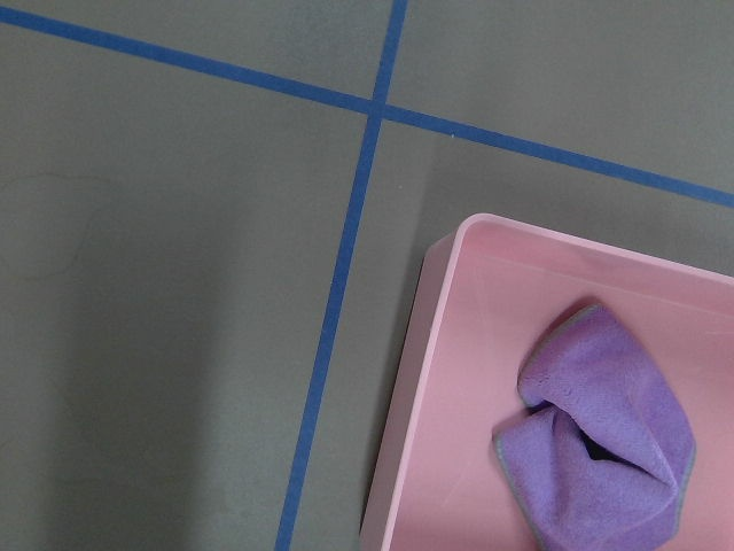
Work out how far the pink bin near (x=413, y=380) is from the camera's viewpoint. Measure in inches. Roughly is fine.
That's 12 inches.

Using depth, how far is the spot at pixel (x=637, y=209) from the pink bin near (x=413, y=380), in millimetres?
Straight line: 230 millimetres.

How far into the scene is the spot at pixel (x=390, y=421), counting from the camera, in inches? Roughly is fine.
Depth: 14 inches.

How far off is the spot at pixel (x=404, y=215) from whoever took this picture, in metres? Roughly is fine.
Approximately 0.37 metres.

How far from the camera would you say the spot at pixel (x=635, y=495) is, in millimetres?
Maybe 327 millimetres.

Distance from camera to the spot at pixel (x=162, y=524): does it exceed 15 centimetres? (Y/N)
Y

